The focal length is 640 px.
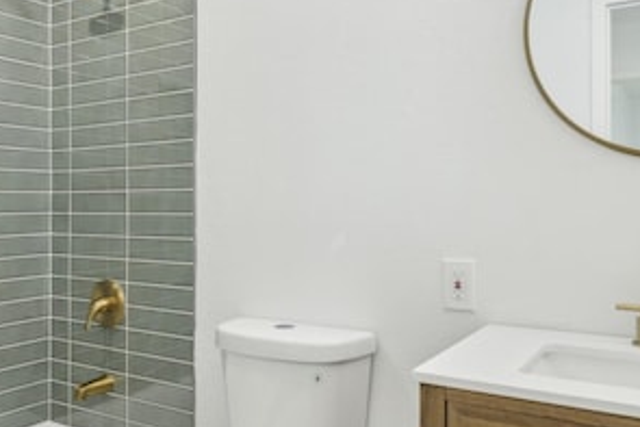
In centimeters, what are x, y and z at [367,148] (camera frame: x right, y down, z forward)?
(13, -18, 173)

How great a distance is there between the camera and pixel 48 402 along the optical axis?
7.92 feet

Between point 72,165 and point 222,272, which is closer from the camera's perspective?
point 222,272

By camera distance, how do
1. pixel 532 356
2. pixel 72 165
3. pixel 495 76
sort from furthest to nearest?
pixel 72 165 → pixel 495 76 → pixel 532 356

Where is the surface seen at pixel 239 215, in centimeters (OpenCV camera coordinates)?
(-25, 1, 196)

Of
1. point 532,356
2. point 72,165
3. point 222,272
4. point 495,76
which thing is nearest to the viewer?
point 532,356

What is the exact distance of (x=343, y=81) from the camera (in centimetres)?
176

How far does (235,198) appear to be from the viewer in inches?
77.2

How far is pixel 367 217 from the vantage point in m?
1.73

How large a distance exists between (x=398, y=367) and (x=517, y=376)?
59 centimetres

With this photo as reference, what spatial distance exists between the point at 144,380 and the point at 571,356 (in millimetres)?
1399

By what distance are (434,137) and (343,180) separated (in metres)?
0.28

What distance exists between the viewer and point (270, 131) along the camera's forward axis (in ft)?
6.22

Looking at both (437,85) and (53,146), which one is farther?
(53,146)

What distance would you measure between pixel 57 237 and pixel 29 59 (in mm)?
671

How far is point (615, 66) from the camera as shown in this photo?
55.9 inches

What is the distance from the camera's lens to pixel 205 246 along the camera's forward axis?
79.9 inches

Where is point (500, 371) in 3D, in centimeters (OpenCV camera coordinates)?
(32, 28, 116)

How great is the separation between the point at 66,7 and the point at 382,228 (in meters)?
1.54

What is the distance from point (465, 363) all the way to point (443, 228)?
0.48 metres

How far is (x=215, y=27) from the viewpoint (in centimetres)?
199

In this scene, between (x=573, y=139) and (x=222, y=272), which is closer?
(x=573, y=139)

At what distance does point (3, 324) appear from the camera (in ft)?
7.33
